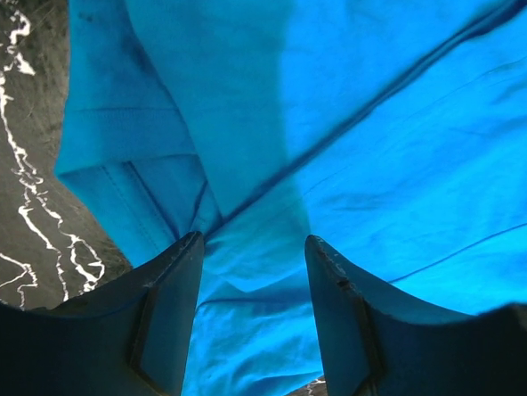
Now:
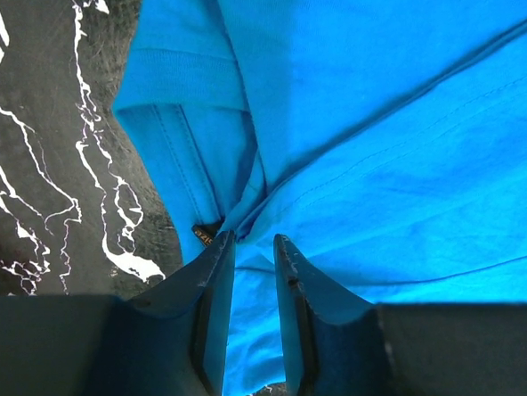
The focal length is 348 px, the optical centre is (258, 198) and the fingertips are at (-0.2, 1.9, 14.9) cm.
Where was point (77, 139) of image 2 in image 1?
[20, 204]
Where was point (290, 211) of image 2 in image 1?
[251, 242]
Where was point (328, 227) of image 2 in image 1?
[290, 253]
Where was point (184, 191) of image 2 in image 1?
[144, 238]
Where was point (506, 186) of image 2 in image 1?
[449, 187]
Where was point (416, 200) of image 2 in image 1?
[369, 214]
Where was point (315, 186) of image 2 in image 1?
[272, 216]
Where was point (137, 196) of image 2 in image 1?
[95, 250]
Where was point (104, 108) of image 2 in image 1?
[45, 169]
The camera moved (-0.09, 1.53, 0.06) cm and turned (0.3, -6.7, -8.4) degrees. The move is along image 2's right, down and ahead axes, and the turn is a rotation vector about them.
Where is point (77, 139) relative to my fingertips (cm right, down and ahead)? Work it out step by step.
In image 1: (20, 204)
Lens distortion: small
Without the rotation = (20, 204) rotated by (-0.3, 6.7, 8.4) degrees = (77, 176)
Disparity in y = 176 - 139 = 37 px
Pixels from centre = 176 - 198 = -22 px
Depth = (focal length * move down - pixels from centre * move ahead) / disparity = (348 * 1.53 - (-22) * 0.06) / 37 = (532.44 - (-1.32)) / 37 = 533.76 / 37 = 14.4 cm
Right of the camera = (x - centre x) * depth / focal length = (77 - 258) * 14.4 / 348 = -7.5 cm
Down from the camera = (y - centre y) * depth / focal length = (139 - 198) * 14.4 / 348 = -2.4 cm
From the fingertips = (right, down, depth) - fingertips = (-7.5, -2.4, 14.4) - (-0.2, 1.9, 14.9) = (-7.3, -4.3, -0.5) cm
Would the fingertips close on that exact spot? no
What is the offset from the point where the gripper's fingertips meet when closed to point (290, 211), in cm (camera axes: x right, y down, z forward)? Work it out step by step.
In image 1: (251, 242)
Lens distortion: small
Without the rotation = (251, 242) rotated by (-0.3, 6.7, 8.4) degrees = (285, 245)
Disparity in y = 245 - 211 = 34 px
Pixels from centre = 245 - 198 = 47 px
Depth = (focal length * move down - pixels from centre * move ahead) / disparity = (348 * 1.53 - 47 * 0.06) / 34 = (532.44 - 2.82) / 34 = 529.62 / 34 = 15.6 cm
Right of the camera = (x - centre x) * depth / focal length = (290 - 258) * 15.6 / 348 = 1.4 cm
Down from the camera = (y - centre y) * depth / focal length = (211 - 198) * 15.6 / 348 = 0.6 cm
From the fingertips = (right, down, depth) - fingertips = (1.4, 0.6, 15.6) - (-0.2, 1.9, 14.9) = (1.6, -1.3, 0.7) cm
Would the fingertips close on that exact spot? maybe
